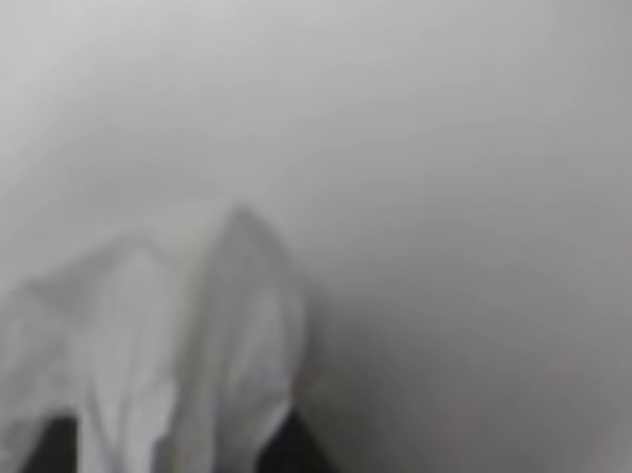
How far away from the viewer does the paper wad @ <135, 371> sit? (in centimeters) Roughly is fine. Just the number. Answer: 11
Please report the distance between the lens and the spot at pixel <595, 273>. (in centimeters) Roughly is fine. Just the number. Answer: 11
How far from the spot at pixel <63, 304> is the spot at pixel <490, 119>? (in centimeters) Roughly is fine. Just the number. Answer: 5
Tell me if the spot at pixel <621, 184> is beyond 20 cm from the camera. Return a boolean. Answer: False
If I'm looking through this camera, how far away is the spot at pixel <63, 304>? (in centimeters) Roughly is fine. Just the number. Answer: 12
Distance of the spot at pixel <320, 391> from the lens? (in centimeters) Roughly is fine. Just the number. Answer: 12
